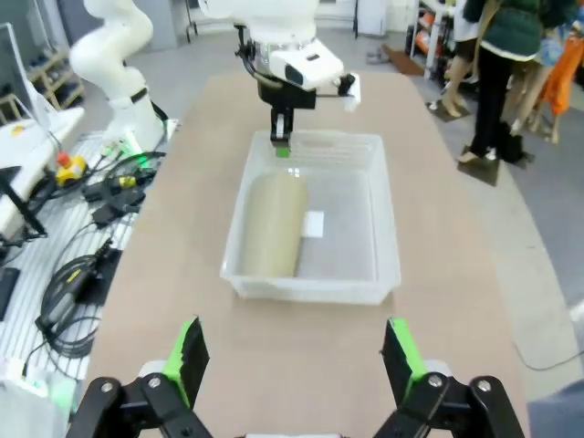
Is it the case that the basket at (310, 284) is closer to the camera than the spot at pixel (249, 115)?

Yes

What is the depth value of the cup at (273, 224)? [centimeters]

Approximately 41.7 centimeters

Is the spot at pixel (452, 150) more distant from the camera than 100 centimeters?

Yes

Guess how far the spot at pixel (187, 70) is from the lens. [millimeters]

Approximately 2879 millimeters

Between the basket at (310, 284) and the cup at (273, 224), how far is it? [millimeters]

Approximately 92 millimeters

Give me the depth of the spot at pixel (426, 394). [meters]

Approximately 0.084 meters

